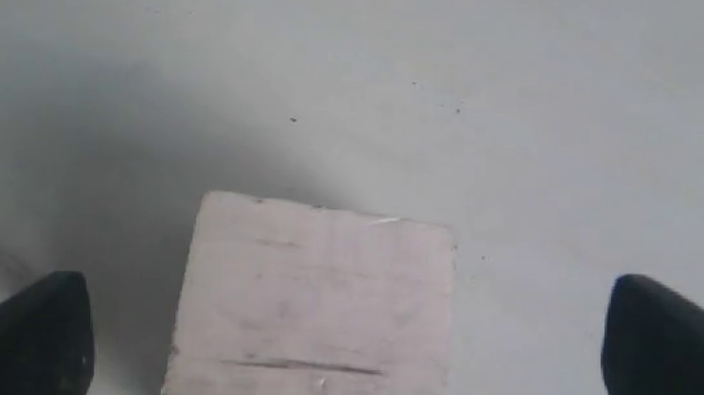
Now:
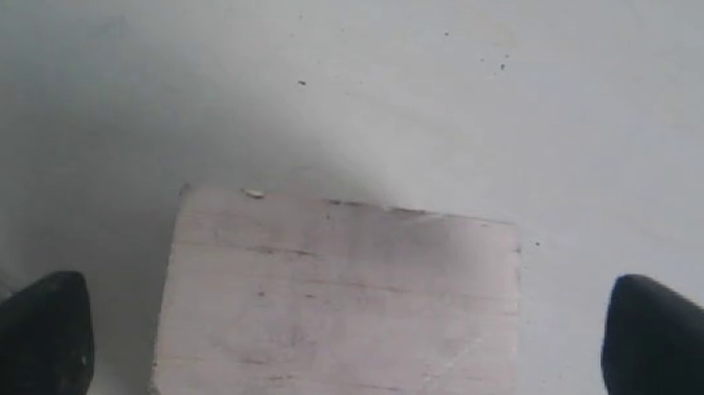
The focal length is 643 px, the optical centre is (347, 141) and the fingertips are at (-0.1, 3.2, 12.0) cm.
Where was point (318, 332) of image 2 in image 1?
[301, 307]
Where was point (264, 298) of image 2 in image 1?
[262, 279]
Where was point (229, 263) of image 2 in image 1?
[236, 252]
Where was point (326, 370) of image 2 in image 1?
[306, 336]
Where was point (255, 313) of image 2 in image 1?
[254, 290]
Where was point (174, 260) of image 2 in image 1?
[194, 249]
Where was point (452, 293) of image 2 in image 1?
[403, 278]
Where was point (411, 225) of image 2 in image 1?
[374, 225]
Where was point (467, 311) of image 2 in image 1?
[414, 293]
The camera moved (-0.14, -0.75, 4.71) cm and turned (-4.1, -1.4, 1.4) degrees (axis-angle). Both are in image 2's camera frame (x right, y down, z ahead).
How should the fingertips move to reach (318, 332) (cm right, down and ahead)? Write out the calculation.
Match in image 1: (301, 307)
Lens distortion: small
With the camera's turn undone = (301, 307) rotated by (4.1, 1.4, -1.4) degrees = (321, 259)
Parallax in y = 259 - 332 = -73 px
Pixels from centre = 259 - 141 = 118 px
Depth = (focal length × move down - pixels from centre × move ahead) / parallax = (643 × (-0.75) - 118 × 4.71) / (-73) = (-482.25 - 555.78) / (-73) = -1038.03 / (-73) = 14.2 cm
Right of the camera = (x - centre x) × depth / focal length = (318 - 347) × 14.2 / 643 = -0.6 cm
Down from the camera = (y - centre y) × depth / focal length = (332 - 141) × 14.2 / 643 = 4.2 cm
Offset = (right, down, depth) - fingertips = (-0.6, 4.2, 14.2) - (-0.1, 3.2, 12.0) = (-0.5, 1.0, 2.2) cm
Would the fingertips close on that exact spot? no
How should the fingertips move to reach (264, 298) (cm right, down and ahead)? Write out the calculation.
Match in image 1: (262, 279)
Lens distortion: small
With the camera's turn undone = (262, 279) rotated by (4.1, 1.4, -1.4) degrees = (282, 233)
Parallax in y = 233 - 298 = -65 px
Pixels from centre = 233 - 141 = 92 px
Depth = (focal length × move down - pixels from centre × move ahead) / parallax = (643 × (-0.75) - 92 × 4.71) / (-65) = (-482.25 - 433.32) / (-65) = -915.57 / (-65) = 14.1 cm
Right of the camera = (x - centre x) × depth / focal length = (264 - 347) × 14.1 / 643 = -1.8 cm
Down from the camera = (y - centre y) × depth / focal length = (298 - 141) × 14.1 / 643 = 3.4 cm
Offset = (right, down, depth) - fingertips = (-1.8, 3.4, 14.1) - (-0.1, 3.2, 12.0) = (-1.7, 0.2, 2.1) cm
Would the fingertips close on that exact spot? no
